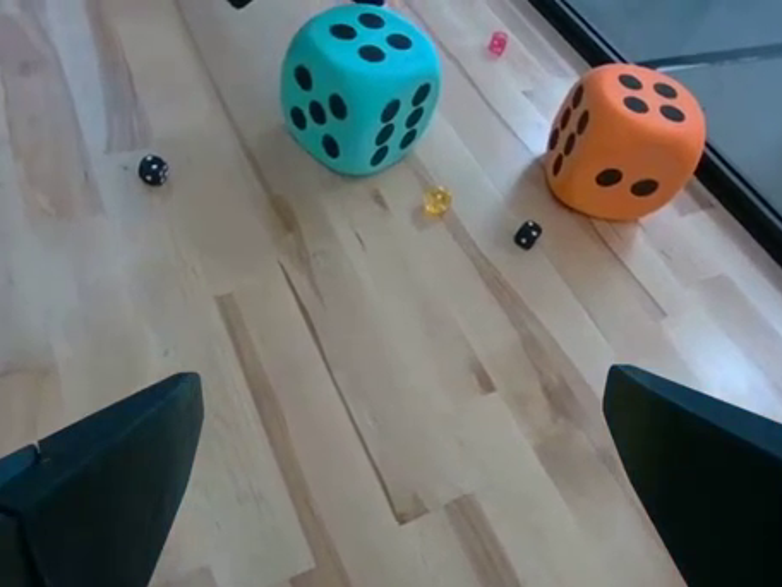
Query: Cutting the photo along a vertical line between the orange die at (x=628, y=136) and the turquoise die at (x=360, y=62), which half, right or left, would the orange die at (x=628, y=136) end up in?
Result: right
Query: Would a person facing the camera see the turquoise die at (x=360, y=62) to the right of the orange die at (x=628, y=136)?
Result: yes
